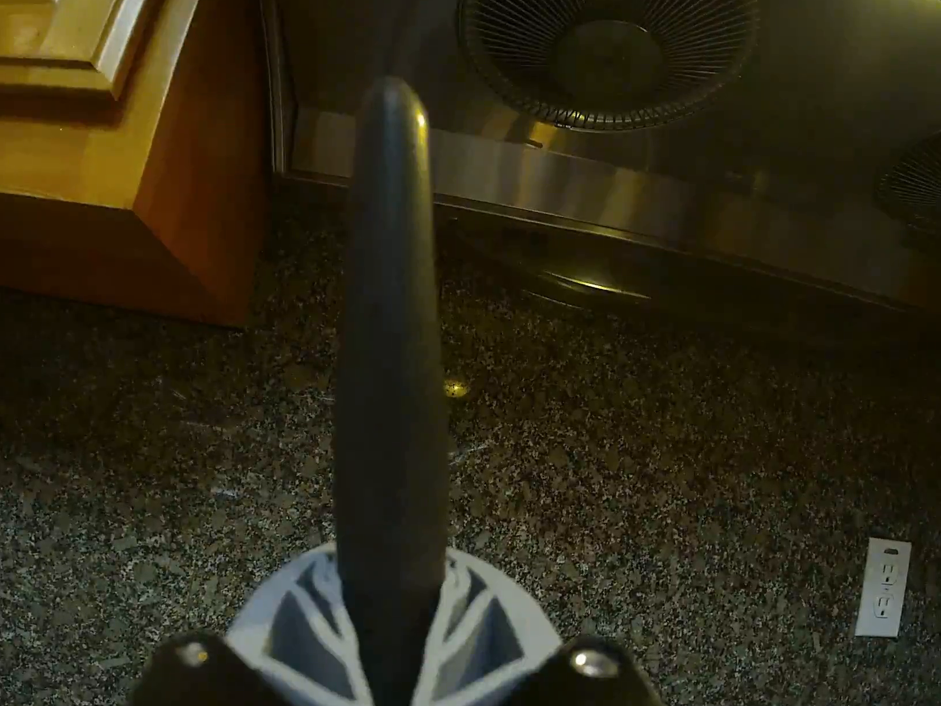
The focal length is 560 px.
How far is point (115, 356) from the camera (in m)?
0.560
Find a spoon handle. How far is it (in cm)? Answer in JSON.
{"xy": [389, 336], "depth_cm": 9.8}
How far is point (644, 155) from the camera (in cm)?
49.3
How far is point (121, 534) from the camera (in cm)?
53.8
